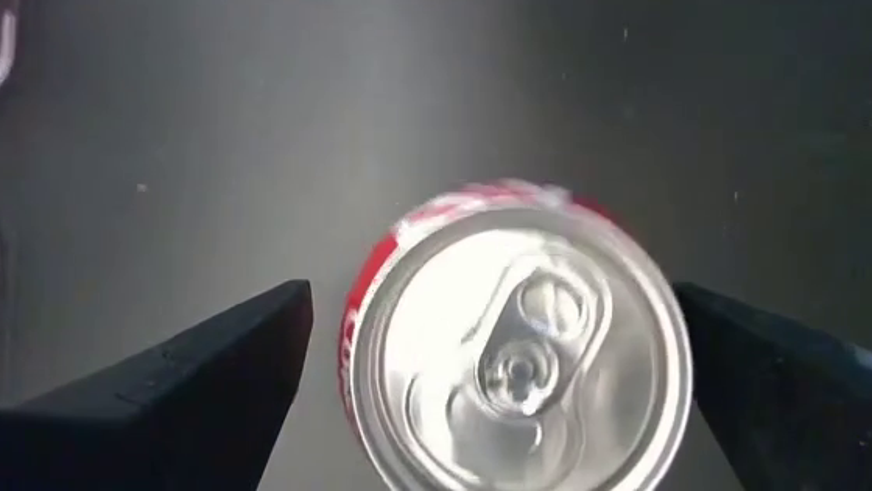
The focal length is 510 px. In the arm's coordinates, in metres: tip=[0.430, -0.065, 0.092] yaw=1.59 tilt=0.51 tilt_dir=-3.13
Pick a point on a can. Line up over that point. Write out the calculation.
Can: at (516, 349)
Going straight down, the gripper lands at: (499, 304)
Error right in the picture ≈ 0.000 m
Error up in the picture ≈ -0.007 m
Picture right, in the arm's axes = (cos(yaw), sin(yaw)) = (cos(1.59), sin(1.59)) = (-0.019, 1.000)
Picture up, in the arm's axes = (-sin(yaw), cos(yaw)) = (-1.000, -0.019)
Move = error right × picture right + error up × picture up = 0.000 × (-0.019, 1.000) + (-0.007) × (-1.000, -0.019) = (0.007, 0.000) m
New position = tip + move = (0.430, -0.065) + (0.007, 0.000) = (0.437, -0.065) m
Length of the move = √(0.007² + 0.000²) = 0.007 m
Lined up before moving (within 0.02 m)? 0.007 < 0.02, so yes
